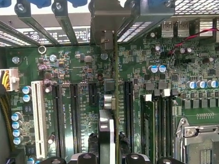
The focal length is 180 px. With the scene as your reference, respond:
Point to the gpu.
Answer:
[107, 127]

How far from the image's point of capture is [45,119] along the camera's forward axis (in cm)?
20.5

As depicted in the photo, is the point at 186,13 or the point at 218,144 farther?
the point at 218,144

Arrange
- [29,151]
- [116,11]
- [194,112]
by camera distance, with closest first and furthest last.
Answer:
1. [116,11]
2. [29,151]
3. [194,112]

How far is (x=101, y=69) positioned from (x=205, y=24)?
118mm

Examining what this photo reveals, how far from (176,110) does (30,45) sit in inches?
7.25

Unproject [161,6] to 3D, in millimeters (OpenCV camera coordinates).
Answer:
(29, -43, 106)

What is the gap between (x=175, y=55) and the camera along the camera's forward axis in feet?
0.725

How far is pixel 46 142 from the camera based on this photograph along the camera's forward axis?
0.203m

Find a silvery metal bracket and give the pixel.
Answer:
(106, 37)

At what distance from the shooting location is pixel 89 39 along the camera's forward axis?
188mm

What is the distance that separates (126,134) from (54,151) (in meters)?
0.087

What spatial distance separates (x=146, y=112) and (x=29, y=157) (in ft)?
0.472

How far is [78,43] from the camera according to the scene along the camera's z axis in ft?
0.666

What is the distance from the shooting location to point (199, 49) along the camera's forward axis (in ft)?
0.737

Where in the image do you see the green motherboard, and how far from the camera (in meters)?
(75, 65), 0.210 meters

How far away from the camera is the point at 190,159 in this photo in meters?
0.228

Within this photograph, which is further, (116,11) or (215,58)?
(215,58)

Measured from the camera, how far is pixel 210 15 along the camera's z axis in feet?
0.611

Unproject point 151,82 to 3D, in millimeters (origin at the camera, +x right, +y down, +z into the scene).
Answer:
(49, 1, 220)
